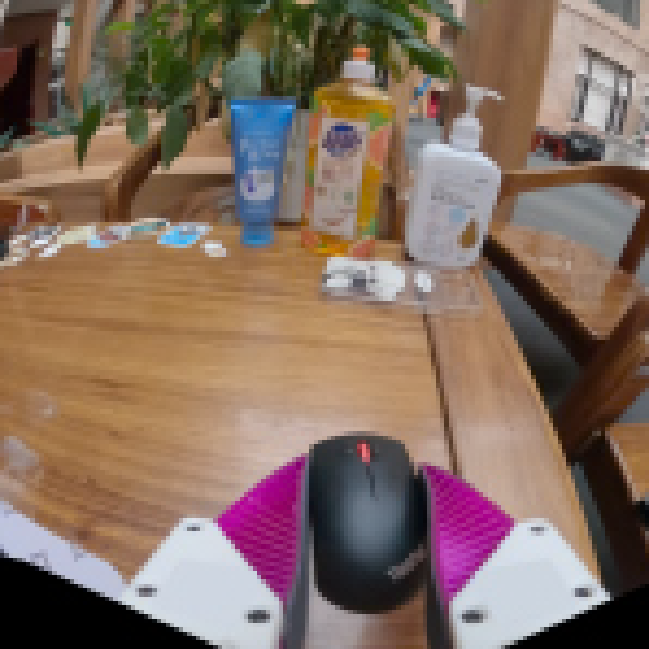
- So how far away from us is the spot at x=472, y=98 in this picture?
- 30.9 centimetres.
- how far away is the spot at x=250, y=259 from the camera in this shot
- 38.9 centimetres.
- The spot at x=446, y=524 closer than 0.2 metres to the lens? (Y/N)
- Y.
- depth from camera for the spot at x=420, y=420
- 23.7 centimetres.
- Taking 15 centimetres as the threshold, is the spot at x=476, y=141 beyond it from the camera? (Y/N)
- Y.
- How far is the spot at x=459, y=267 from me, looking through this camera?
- 39.5 centimetres.
